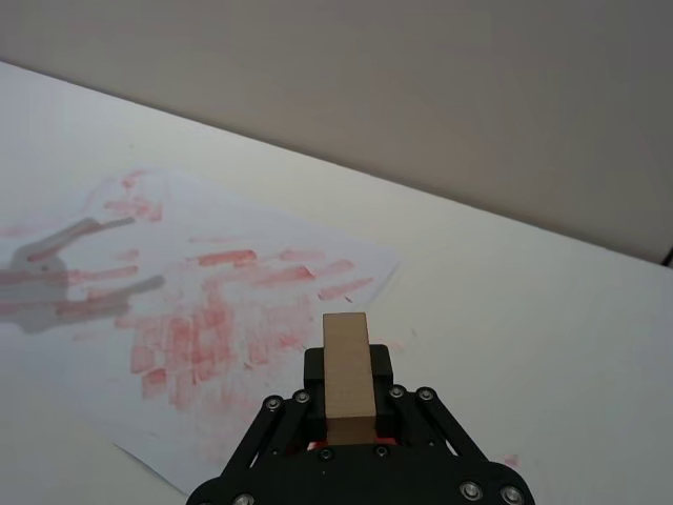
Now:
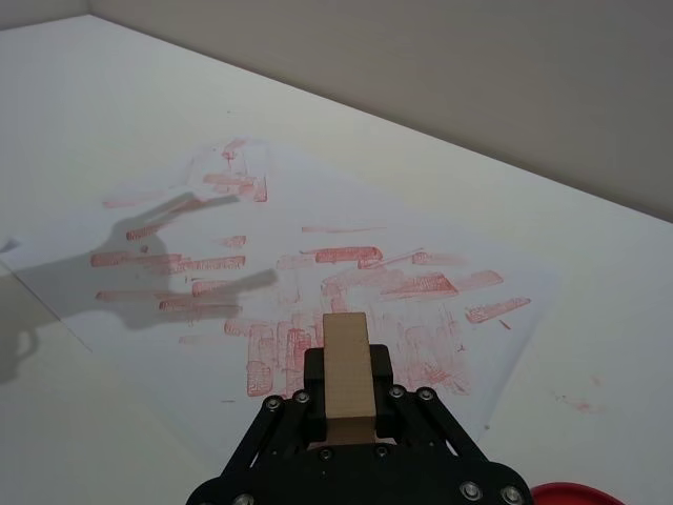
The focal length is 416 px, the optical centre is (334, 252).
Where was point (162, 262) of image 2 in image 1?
[61, 277]
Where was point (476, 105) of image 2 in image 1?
[340, 129]
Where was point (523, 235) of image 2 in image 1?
[374, 230]
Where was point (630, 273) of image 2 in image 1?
[453, 252]
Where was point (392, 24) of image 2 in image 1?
[265, 66]
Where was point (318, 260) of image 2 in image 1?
[200, 264]
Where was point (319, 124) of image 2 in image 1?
[212, 153]
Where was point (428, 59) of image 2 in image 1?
[297, 93]
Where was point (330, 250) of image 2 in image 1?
[212, 255]
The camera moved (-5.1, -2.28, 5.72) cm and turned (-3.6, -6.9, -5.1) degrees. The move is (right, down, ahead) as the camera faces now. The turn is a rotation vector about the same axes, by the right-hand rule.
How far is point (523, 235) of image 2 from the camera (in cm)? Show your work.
Same point in image 1: (374, 230)
Lens distortion: small
Corrected for the turn = (374, 230) rotated by (3.6, 6.9, 5.1) degrees = (429, 209)
Parallax in x = 429 - 523 = -94 px
Pixels from centre = 429 - 334 = 95 px
Depth = (focal length * move right - pixels from centre * move ahead) / parallax = (416 * (-5.1) - 95 * 5.72) / (-94) = (-2121.6 - 543.4) / (-94) = -2665 / (-94) = 28.4 cm
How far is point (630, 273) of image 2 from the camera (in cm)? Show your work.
Same point in image 1: (453, 252)
Lens distortion: small
Corrected for the turn = (453, 252) rotated by (3.6, 6.9, 5.1) degrees = (510, 239)
Parallax in x = 510 - 630 = -120 px
Pixels from centre = 510 - 334 = 176 px
Depth = (focal length * move right - pixels from centre * move ahead) / parallax = (416 * (-5.1) - 176 * 5.72) / (-120) = (-2121.6 - 1006.72) / (-120) = -3128.32 / (-120) = 26.1 cm
